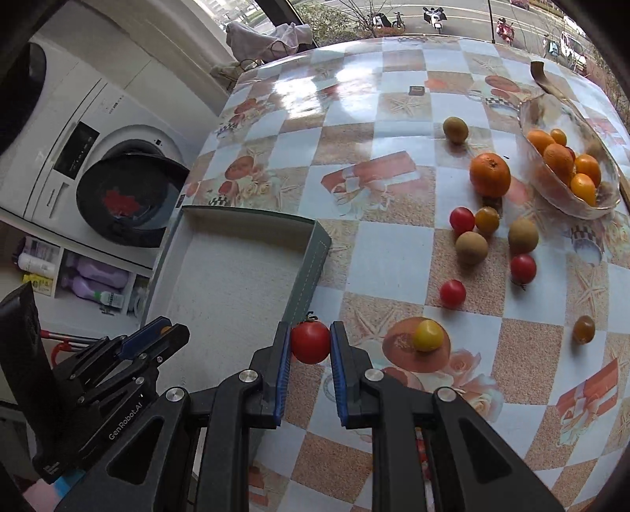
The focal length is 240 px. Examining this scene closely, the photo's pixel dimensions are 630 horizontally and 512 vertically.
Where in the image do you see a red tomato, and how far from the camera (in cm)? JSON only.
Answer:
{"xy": [310, 341], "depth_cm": 10.9}

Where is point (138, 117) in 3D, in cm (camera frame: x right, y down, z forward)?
(-68.1, -60.5, 64.1)

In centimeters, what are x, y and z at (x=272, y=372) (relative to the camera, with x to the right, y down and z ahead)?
(-1.3, 3.7, 8.0)

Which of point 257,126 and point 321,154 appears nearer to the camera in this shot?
point 321,154

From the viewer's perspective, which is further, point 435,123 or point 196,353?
point 196,353

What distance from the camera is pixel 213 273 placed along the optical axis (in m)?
0.27

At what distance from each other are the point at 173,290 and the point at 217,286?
0.308ft

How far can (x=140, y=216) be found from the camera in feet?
2.57

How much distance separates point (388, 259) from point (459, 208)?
0.236ft

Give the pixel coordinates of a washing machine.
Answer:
(99, 169)

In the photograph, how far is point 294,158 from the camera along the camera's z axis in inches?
10.41

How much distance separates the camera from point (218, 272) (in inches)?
10.30

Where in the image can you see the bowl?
[606, 205]

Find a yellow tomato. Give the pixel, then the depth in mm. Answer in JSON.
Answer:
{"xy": [428, 335], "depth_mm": 145}

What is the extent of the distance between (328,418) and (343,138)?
0.916 ft

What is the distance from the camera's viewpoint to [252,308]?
227mm

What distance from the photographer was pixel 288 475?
6.59 inches

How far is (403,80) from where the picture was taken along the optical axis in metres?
0.23

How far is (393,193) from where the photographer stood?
0.657ft

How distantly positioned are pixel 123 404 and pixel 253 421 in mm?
89

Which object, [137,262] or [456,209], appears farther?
[137,262]
